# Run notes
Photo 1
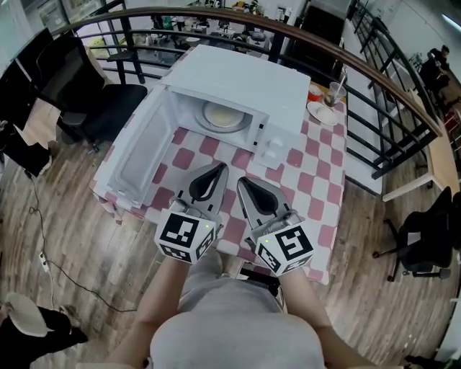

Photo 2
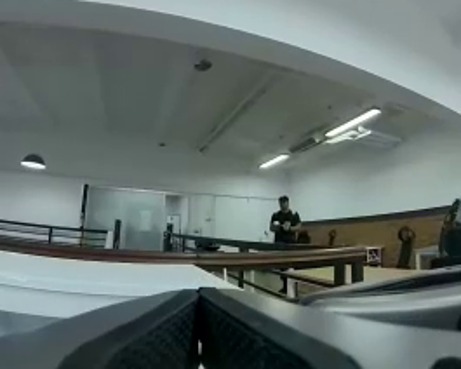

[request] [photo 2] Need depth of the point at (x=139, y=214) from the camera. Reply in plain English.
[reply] The camera is separated from the point at (x=139, y=214) by 5.48 meters.
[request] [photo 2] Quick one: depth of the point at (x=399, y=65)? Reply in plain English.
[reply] The camera sees the point at (x=399, y=65) at a depth of 1.85 meters.
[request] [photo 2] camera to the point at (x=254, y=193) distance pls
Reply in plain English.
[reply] Seen from the camera, the point at (x=254, y=193) lies at a depth of 6.22 meters.
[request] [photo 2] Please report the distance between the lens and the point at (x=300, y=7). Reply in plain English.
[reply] The point at (x=300, y=7) has a depth from the camera of 1.53 meters.
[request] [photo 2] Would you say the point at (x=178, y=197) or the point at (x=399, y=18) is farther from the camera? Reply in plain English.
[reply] Comparing the point at (x=178, y=197) with the point at (x=399, y=18), the object at greater depth is the point at (x=178, y=197).
